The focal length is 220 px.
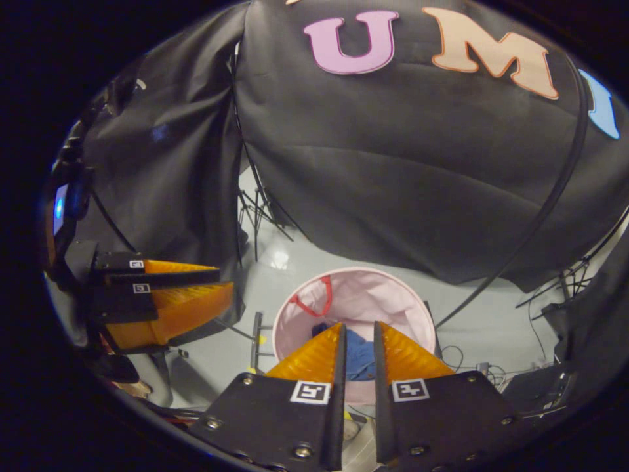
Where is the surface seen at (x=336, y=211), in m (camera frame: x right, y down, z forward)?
(0.083, -0.108, 0.808)

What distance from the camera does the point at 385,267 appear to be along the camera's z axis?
0.959 meters

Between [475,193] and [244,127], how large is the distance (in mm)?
863

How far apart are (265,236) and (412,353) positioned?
3.735ft

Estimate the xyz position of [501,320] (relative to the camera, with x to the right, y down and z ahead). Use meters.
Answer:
(0.961, 0.522, 0.679)

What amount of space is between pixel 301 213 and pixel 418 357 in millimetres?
865

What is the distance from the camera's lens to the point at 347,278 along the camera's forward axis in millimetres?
556

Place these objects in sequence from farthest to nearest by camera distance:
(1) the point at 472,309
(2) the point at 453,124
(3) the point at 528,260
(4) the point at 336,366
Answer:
(1) the point at 472,309 > (3) the point at 528,260 > (2) the point at 453,124 > (4) the point at 336,366

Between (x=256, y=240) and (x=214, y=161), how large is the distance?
1.967 ft

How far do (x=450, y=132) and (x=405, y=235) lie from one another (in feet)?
1.520

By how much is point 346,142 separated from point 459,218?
45.2 cm

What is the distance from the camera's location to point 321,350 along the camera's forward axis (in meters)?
0.105

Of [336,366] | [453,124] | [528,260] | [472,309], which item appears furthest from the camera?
[472,309]

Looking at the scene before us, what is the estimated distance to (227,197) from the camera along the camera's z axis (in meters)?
0.804

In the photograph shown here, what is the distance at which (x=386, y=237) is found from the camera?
78.1cm

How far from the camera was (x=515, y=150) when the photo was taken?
11.49 inches

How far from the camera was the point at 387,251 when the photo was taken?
0.865m

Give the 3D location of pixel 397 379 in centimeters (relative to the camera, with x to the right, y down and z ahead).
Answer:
(3.3, 7.5, 6.8)

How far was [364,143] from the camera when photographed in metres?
0.540

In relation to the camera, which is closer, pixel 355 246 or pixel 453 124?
pixel 453 124

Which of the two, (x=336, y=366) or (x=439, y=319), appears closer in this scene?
(x=336, y=366)

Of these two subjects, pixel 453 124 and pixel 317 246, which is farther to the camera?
pixel 317 246

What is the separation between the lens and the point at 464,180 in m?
0.449
